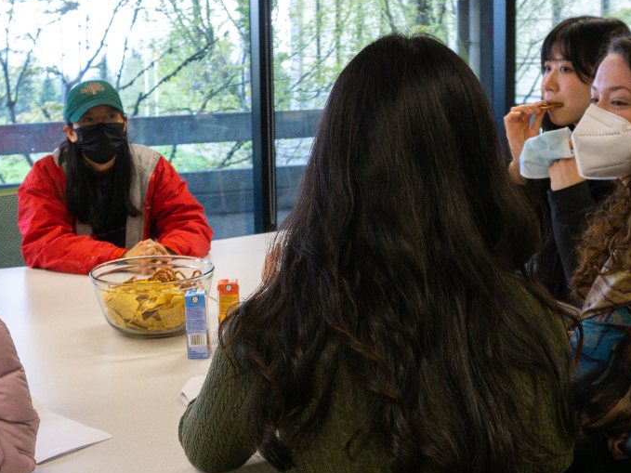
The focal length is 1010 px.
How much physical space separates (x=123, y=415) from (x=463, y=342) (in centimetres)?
68

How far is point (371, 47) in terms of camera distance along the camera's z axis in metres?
1.21

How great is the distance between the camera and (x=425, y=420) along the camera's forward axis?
1.11 m

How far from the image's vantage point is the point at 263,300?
119 cm

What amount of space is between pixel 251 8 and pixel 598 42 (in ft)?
7.73

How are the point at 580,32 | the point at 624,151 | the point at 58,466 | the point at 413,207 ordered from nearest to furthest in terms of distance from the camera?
the point at 413,207, the point at 58,466, the point at 624,151, the point at 580,32

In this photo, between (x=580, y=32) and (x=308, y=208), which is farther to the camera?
(x=580, y=32)

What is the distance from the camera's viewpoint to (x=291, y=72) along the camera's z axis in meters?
4.67

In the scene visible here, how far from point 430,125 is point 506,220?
0.15 meters

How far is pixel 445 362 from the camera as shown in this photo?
3.70 ft

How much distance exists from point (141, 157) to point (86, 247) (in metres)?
0.39

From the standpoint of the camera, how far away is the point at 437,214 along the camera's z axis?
1148 mm

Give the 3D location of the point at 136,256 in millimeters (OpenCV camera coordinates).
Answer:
(-438, 48, 2446)

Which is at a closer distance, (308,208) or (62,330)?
(308,208)

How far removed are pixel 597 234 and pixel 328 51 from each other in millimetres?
3182

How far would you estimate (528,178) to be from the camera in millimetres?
2366

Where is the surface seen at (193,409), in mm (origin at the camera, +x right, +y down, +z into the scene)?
(-160, 228, 1317)

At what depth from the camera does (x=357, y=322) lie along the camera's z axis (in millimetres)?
1138

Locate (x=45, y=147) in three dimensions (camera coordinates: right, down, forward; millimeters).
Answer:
(-1152, -379, 4274)

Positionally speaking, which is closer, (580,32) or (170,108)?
(580,32)

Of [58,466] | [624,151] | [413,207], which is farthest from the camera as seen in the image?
[624,151]

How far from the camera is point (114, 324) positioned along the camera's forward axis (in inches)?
81.3

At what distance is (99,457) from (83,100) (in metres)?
1.50
